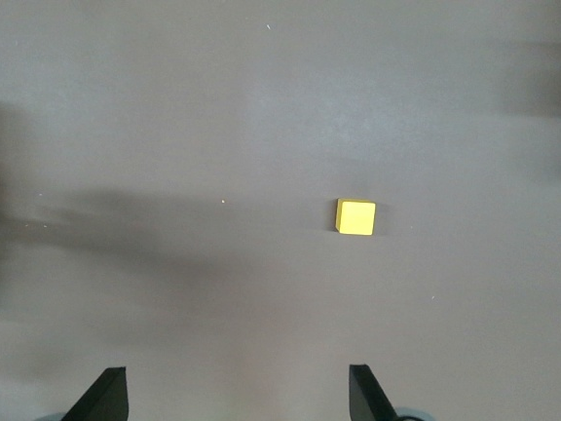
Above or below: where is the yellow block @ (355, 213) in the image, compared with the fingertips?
In the image, the yellow block @ (355, 213) is above the fingertips.
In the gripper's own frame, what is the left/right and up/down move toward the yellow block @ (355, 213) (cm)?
It's 15.3 centimetres to the right and 4.5 centimetres up in the gripper's frame.
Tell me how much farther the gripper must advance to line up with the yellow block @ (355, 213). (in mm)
Still 414 millimetres.
